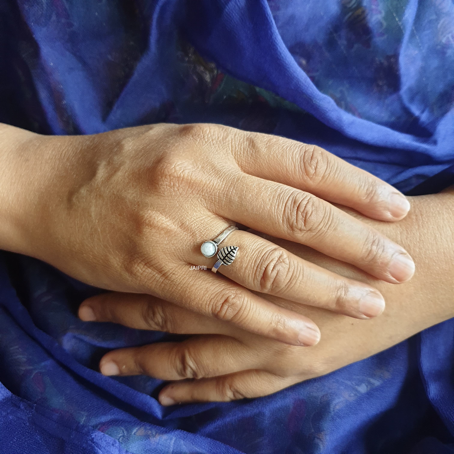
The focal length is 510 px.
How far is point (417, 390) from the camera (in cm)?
23.6
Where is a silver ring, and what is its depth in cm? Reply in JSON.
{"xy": [214, 243], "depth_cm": 19.8}
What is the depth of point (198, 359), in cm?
23.0
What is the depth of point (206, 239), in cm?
20.1
